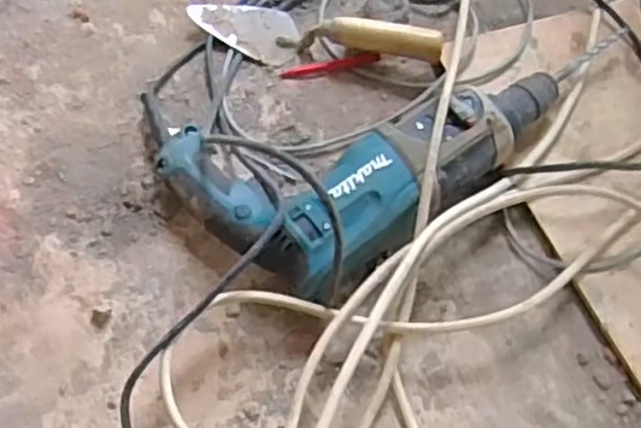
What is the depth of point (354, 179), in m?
0.692
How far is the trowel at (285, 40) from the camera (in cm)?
85.4
